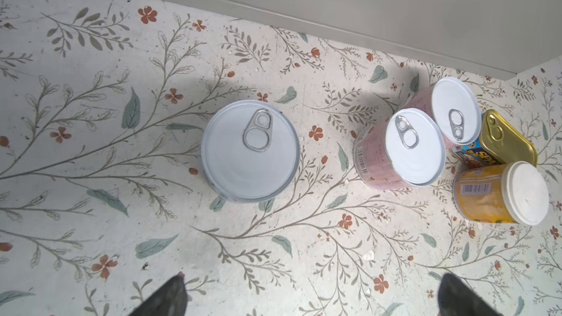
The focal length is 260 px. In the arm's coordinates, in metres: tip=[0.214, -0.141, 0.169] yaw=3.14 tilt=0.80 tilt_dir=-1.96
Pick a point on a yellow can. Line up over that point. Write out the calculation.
Yellow can: at (500, 193)
Going straight down, the gripper lands at: (247, 246)
Gap right in the image ≈ 0.262 m
Gap up in the image ≈ 0.045 m
Image right, in the arm's axes = (cos(yaw), sin(yaw)) = (cos(3.14), sin(3.14)) = (-1.000, 0.002)
Image up, in the arm's axes = (-sin(yaw), cos(yaw)) = (-0.002, -1.000)
Move = gap right × image right + gap up × image up = 0.262 × (-1.000, 0.002) + 0.045 × (-0.002, -1.000) = (-0.262, -0.044) m
Goal = tip + move = (0.214, -0.141) + (-0.262, -0.044) = (-0.048, -0.185) m
Length of the move = √((-0.262)² + (-0.044)²) = 0.266 m
Lined up already (within 0.02 m)? 0.266 ≥ 0.02, so no
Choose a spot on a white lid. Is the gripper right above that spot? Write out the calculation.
White lid: at (417, 161)
Going straight down, the gripper lands at: (247, 246)
Gap right in the image ≈ 0.153 m
Gap up in the image ≈ 0.073 m
Image right, in the arm's axes = (cos(yaw), sin(yaw)) = (cos(3.14), sin(3.14)) = (-1.000, 0.002)
Image up, in the arm's axes = (-sin(yaw), cos(yaw)) = (-0.002, -1.000)
Move = gap right × image right + gap up × image up = 0.153 × (-1.000, 0.002) + 0.073 × (-0.002, -1.000) = (-0.153, -0.073) m
Goal = tip + move = (0.214, -0.141) + (-0.153, -0.073) = (0.061, -0.214) m
Length of the move = √((-0.153)² + (-0.073)²) = 0.170 m
Lined up (within 0.02 m)? 0.170 ≥ 0.02, so no
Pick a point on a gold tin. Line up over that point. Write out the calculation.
Gold tin: at (500, 146)
Going straight down, the gripper lands at: (247, 246)
Gap right in the image ≈ 0.301 m
Gap up in the image ≈ 0.102 m
Image right, in the arm's axes = (cos(yaw), sin(yaw)) = (cos(3.14), sin(3.14)) = (-1.000, 0.002)
Image up, in the arm's axes = (-sin(yaw), cos(yaw)) = (-0.002, -1.000)
Move = gap right × image right + gap up × image up = 0.301 × (-1.000, 0.002) + 0.102 × (-0.002, -1.000) = (-0.301, -0.101) m
Goal = tip + move = (0.214, -0.141) + (-0.301, -0.101) = (-0.087, -0.242) m
Length of the move = √((-0.301)² + (-0.101)²) = 0.317 m
Lined up already (within 0.02 m)? 0.317 ≥ 0.02, so no
